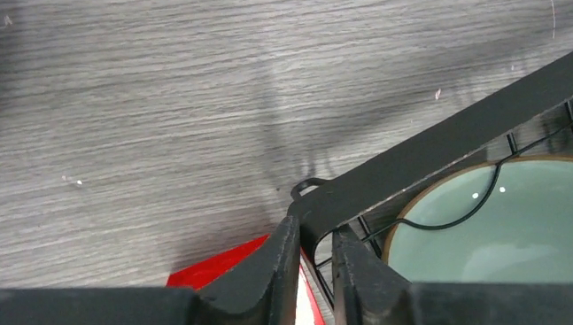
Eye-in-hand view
(1) For the spot at (158, 51) and the spot at (525, 120), which is farther from the camera?
Solution: spot at (158, 51)
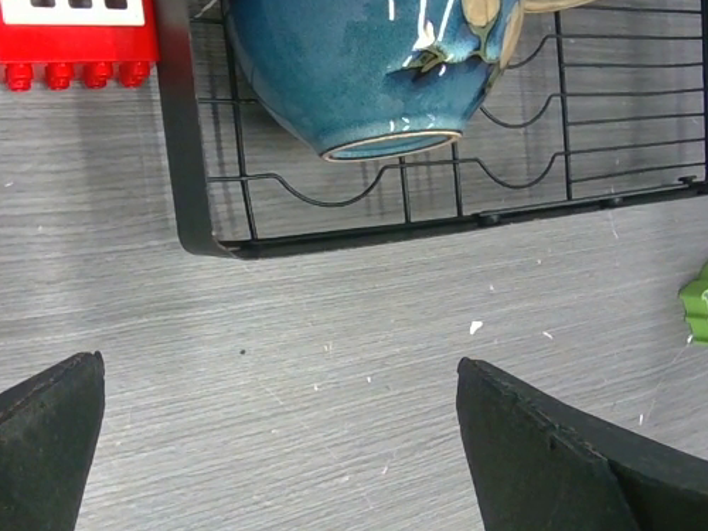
(2) For the spot at (647, 343) and the spot at (493, 445), which is farther from the camera?
Solution: spot at (647, 343)
